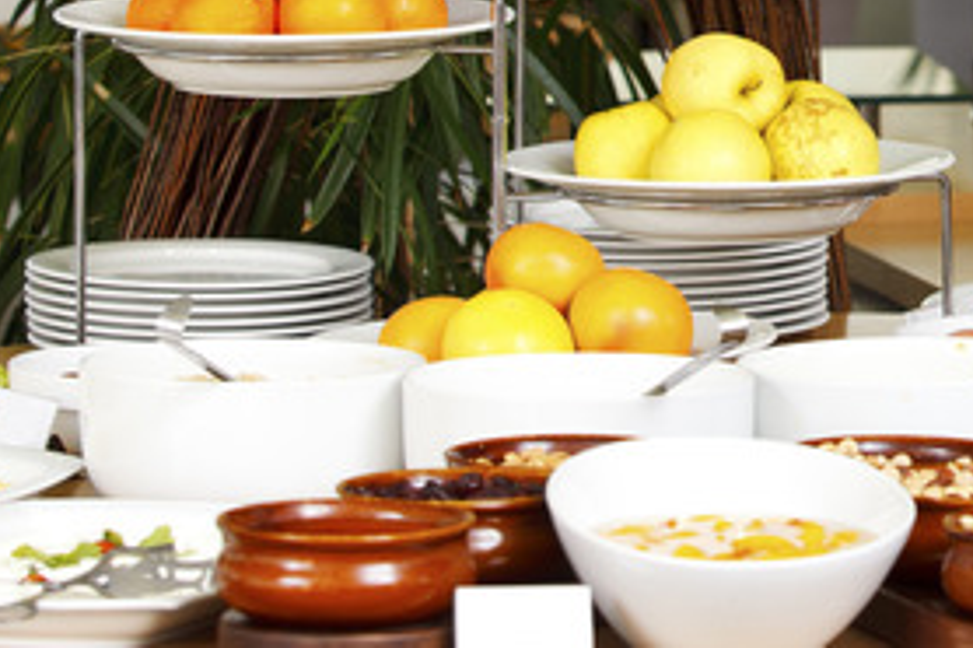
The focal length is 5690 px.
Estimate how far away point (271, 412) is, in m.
3.209
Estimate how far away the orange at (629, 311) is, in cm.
338.6
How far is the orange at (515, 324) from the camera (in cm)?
334.8
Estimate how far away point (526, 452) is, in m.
3.176
